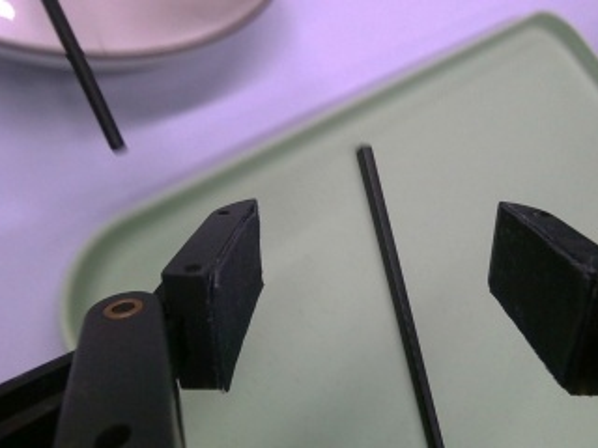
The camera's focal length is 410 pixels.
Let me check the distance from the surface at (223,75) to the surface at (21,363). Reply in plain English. As the crow flies, the surface at (223,75) to the surface at (21,363) is 13.8 cm.
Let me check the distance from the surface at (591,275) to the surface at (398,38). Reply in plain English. As the crow flies, the surface at (591,275) to the surface at (398,38) is 21.8 cm.
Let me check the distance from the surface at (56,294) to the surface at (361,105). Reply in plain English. As the crow flies, the surface at (56,294) to the surface at (361,105) is 15.2 cm.
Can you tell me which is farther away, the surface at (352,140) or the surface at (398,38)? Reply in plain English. In terms of distance to the camera, between the surface at (352,140) and the surface at (398,38) the larger belongs to the surface at (398,38).
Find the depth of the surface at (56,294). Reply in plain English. The distance between the lens and the surface at (56,294) is 14.3 cm.
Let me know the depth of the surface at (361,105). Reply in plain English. The distance from the camera to the surface at (361,105) is 20.2 cm.
